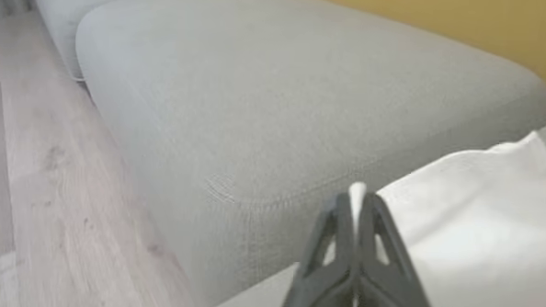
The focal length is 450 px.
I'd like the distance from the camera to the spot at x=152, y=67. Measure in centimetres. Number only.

80.3

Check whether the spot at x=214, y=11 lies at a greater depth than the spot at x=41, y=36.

no

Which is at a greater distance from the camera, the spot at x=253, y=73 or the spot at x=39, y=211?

spot at x=39, y=211

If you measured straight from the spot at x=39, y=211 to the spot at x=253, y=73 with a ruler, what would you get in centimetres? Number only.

72.1

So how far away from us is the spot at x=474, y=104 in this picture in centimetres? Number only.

56.2

